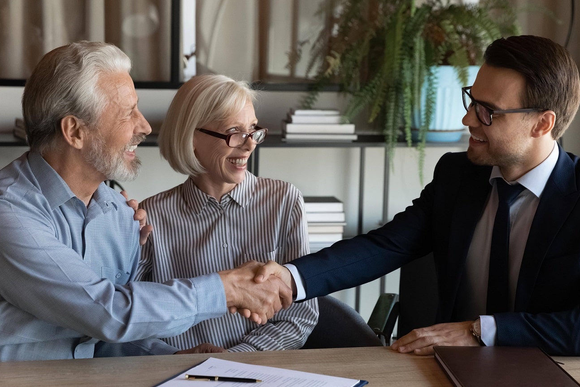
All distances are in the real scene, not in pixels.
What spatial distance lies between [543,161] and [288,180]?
1817 mm

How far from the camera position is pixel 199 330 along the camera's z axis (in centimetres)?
205

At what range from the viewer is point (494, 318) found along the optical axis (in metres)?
1.60

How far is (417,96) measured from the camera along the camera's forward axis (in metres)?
3.15

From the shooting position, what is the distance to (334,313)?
211cm

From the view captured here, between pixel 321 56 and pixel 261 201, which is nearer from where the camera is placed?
pixel 261 201

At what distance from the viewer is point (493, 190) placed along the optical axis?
6.56ft

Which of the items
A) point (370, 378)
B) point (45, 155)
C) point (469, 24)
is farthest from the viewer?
point (469, 24)

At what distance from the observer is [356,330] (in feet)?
6.58

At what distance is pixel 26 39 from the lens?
10.7 feet

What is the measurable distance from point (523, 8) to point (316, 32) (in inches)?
40.2

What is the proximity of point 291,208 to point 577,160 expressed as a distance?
2.66ft

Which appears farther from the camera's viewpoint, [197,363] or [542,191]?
[542,191]

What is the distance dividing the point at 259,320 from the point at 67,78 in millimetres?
773

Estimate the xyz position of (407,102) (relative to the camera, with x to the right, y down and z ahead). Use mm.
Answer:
(522, -405, 3153)

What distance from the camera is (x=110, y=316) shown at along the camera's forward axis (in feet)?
4.90

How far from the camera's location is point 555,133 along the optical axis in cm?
189

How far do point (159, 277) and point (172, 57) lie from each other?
5.22 feet

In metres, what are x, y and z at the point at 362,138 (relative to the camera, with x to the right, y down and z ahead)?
(0.34, -0.26, 3.36)

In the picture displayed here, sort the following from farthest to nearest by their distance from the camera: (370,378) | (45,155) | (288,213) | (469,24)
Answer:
(469,24) → (288,213) → (45,155) → (370,378)

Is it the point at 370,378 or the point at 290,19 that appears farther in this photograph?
the point at 290,19

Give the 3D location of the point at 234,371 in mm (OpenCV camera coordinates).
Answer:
(-112, 356, 1429)

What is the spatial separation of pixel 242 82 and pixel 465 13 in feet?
4.58
